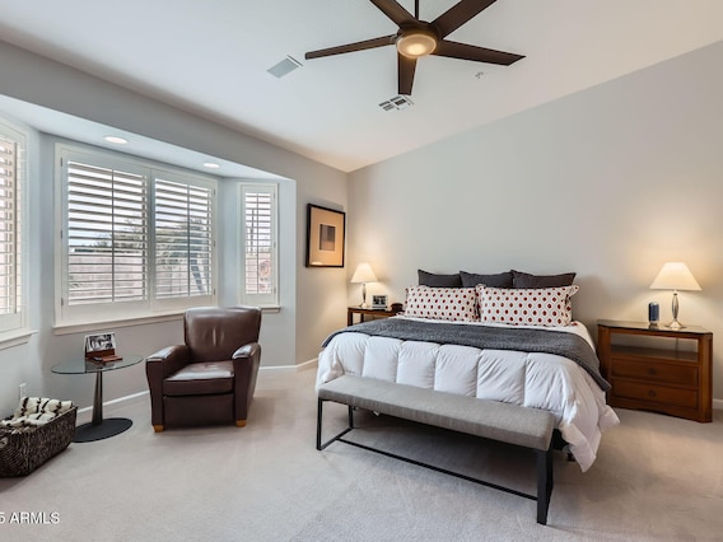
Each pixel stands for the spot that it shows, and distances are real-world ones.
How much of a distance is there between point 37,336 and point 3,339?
38 cm

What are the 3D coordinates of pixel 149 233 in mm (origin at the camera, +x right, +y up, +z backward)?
(-2066, 369, -3695)

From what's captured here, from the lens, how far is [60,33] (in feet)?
7.48

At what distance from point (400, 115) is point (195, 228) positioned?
2509mm

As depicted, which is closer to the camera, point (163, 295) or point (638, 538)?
point (638, 538)

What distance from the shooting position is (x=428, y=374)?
2551 mm

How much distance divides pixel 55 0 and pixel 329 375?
2825 mm

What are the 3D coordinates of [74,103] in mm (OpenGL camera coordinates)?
(-1967, 1152, -2617)

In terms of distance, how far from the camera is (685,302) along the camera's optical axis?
10.8 ft

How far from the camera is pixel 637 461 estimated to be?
7.63ft

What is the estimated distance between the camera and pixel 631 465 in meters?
2.28

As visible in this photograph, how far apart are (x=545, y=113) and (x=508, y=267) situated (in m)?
1.73

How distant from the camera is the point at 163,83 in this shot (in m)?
2.86

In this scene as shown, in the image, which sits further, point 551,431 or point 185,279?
point 185,279

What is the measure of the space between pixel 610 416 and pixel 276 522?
2.11 m

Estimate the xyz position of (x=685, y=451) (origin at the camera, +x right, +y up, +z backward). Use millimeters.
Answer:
(2243, -1245, -2448)

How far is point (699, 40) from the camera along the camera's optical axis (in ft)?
10.1

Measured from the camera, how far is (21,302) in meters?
2.84

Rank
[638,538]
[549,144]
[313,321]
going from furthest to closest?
1. [313,321]
2. [549,144]
3. [638,538]

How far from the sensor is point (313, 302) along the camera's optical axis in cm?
471

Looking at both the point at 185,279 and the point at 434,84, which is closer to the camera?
the point at 434,84

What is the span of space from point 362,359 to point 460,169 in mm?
2790

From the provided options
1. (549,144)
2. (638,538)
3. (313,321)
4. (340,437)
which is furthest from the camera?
(313,321)
